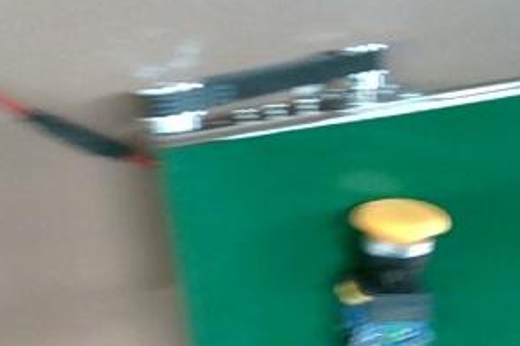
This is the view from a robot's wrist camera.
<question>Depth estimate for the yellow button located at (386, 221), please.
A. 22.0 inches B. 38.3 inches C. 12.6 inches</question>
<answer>C</answer>
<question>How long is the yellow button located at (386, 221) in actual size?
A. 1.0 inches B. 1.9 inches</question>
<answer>B</answer>
